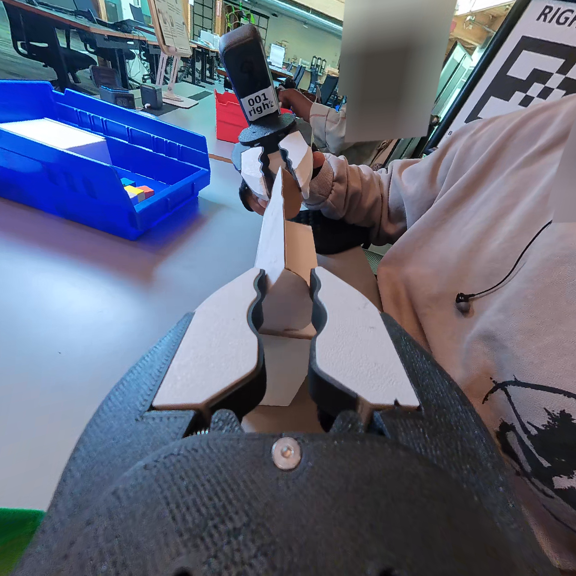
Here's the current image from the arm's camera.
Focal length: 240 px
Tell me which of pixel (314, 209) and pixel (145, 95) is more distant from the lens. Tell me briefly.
Of pixel (314, 209) and pixel (145, 95), the more distant from the viewpoint is pixel (145, 95).
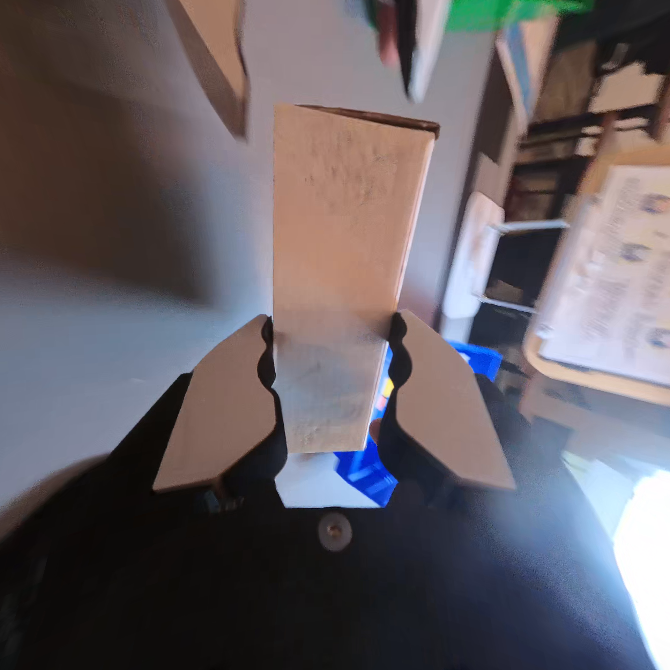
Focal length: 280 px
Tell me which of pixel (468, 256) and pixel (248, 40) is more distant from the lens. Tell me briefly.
Of pixel (468, 256) and pixel (248, 40), the more distant from the viewpoint is pixel (468, 256).
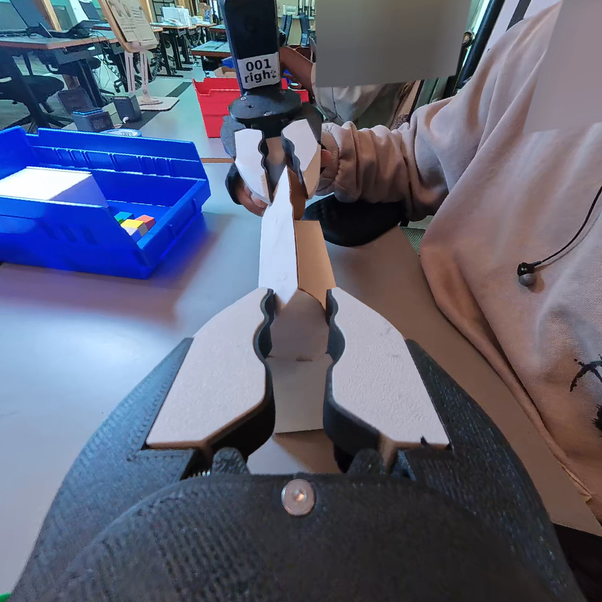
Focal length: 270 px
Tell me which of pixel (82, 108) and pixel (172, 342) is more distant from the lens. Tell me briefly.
Of pixel (82, 108) and pixel (172, 342), the more distant from the viewpoint is pixel (82, 108).
